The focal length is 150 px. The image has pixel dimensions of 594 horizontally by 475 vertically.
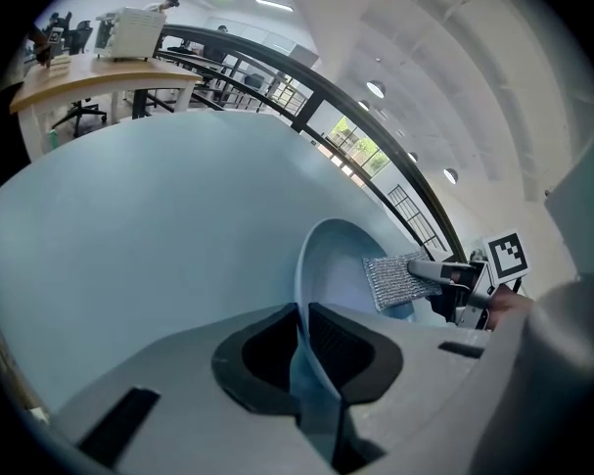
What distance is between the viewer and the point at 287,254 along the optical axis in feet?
0.55

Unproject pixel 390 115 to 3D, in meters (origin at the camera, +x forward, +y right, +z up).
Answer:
(3.976, 3.511, 4.595)

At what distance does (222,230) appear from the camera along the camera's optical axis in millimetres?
137

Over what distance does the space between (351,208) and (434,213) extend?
725 mm

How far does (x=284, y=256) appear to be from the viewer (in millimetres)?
165

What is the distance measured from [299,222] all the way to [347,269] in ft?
0.32

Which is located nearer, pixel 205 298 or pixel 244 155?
pixel 205 298

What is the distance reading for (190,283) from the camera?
96 mm

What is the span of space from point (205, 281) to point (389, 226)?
0.69 metres

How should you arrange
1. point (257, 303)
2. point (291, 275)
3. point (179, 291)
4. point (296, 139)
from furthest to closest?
1. point (296, 139)
2. point (291, 275)
3. point (257, 303)
4. point (179, 291)

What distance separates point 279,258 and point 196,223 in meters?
0.09

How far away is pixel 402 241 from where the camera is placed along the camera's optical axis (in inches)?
23.81

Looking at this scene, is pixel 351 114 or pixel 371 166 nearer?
pixel 351 114

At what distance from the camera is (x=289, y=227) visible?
19.6 cm

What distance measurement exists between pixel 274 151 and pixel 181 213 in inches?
10.40

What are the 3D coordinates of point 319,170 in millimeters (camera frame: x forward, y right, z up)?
(411, 66, 197)

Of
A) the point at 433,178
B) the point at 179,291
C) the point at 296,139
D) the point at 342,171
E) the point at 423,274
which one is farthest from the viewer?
the point at 433,178

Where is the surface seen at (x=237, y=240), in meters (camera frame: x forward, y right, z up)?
(0.141, -0.059, -0.003)

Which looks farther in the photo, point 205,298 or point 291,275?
point 291,275

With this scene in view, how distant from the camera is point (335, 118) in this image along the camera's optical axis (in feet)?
17.00

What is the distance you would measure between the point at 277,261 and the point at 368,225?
339 millimetres

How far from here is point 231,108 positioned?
2.15 metres

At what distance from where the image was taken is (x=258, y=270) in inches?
5.41
